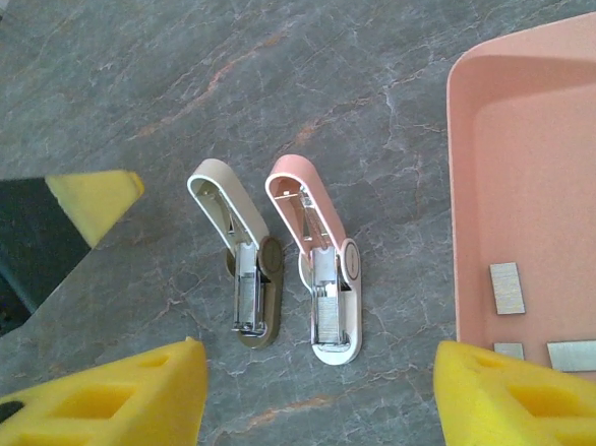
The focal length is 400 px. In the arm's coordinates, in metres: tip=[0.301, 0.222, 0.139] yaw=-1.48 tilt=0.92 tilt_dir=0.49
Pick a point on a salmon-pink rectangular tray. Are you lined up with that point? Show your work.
Salmon-pink rectangular tray: pixel (539, 174)
Spot straight below the gripper: (434, 361)
Gap right in the image ≈ 0.062 m
Gap up in the image ≈ 0.088 m
Image right, in the arm's axes = (cos(yaw), sin(yaw)) = (cos(-1.48), sin(-1.48)) = (0.091, -0.996)
Image up, in the arm's axes = (-sin(yaw), cos(yaw)) = (0.996, 0.091)
Move = gap right · image right + gap up · image up = 0.062 · (0.091, -0.996) + 0.088 · (0.996, 0.091) = (0.093, -0.054) m
Target = tip + move = (0.301, 0.222) + (0.093, -0.054) = (0.394, 0.168) m
Distance to move = √(0.093² + (-0.054)²) = 0.108 m
Lined up (within 0.02 m)? 0.108 ≥ 0.02, so no
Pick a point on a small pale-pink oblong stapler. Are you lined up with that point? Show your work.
Small pale-pink oblong stapler: pixel (331, 285)
Spot straight below the gripper: (434, 361)
Gap right in the image ≈ -0.048 m
Gap up in the image ≈ 0.039 m
Image right, in the arm's axes = (cos(yaw), sin(yaw)) = (cos(-1.48), sin(-1.48)) = (0.091, -0.996)
Image up, in the arm's axes = (-sin(yaw), cos(yaw)) = (0.996, 0.091)
Move = gap right · image right + gap up · image up = -0.048 · (0.091, -0.996) + 0.039 · (0.996, 0.091) = (0.034, 0.051) m
Target = tip + move = (0.301, 0.222) + (0.034, 0.051) = (0.335, 0.273) m
Distance to move = √(0.034² + 0.051²) = 0.061 m
Lined up (within 0.02 m)? 0.061 ≥ 0.02, so no
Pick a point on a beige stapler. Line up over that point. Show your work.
Beige stapler: pixel (244, 275)
Spot straight below the gripper: (434, 361)
Gap right in the image ≈ -0.104 m
Gap up in the image ≈ 0.050 m
Image right, in the arm's axes = (cos(yaw), sin(yaw)) = (cos(-1.48), sin(-1.48)) = (0.091, -0.996)
Image up, in the arm's axes = (-sin(yaw), cos(yaw)) = (0.996, 0.091)
Move = gap right · image right + gap up · image up = -0.104 · (0.091, -0.996) + 0.050 · (0.996, 0.091) = (0.040, 0.108) m
Target = tip + move = (0.301, 0.222) + (0.040, 0.108) = (0.341, 0.330) m
Distance to move = √(0.040² + 0.108²) = 0.115 m
Lined up before moving (within 0.02 m)? 0.115 ≥ 0.02, so no
